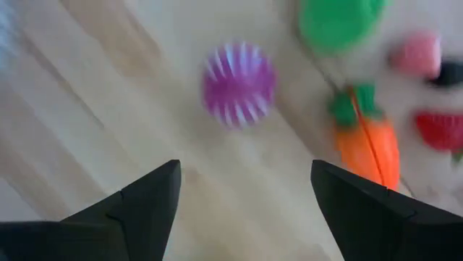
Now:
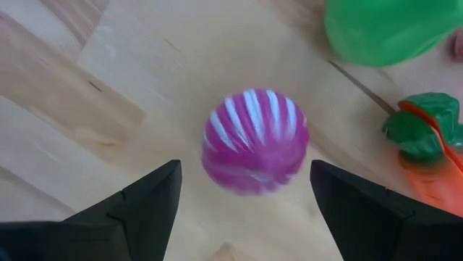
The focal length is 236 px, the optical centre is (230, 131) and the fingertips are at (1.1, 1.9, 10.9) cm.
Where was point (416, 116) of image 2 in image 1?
[348, 95]
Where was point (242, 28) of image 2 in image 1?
out of view
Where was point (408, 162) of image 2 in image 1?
[338, 127]
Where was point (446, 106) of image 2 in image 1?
[366, 89]
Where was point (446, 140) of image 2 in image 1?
[361, 112]
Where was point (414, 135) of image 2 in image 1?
[344, 109]
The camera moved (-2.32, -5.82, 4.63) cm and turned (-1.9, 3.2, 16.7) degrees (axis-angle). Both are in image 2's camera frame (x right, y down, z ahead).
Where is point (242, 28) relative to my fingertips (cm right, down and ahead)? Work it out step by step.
Same point in image 1: out of view, so can't triangulate
Depth ≈ 14.0 cm
Right of the camera = (x - centre x) × depth / focal length = (242 - 230) × 14.0 / 236 = 0.7 cm
Down from the camera = (y - centre y) × depth / focal length = (28 - 131) × 14.0 / 236 = -6.1 cm
From the fingertips = (right, down, depth) - fingertips = (0.7, -6.1, 14.0) - (1.1, 1.9, 10.9) = (-0.4, -8.0, 3.1) cm
Between the fingers? no
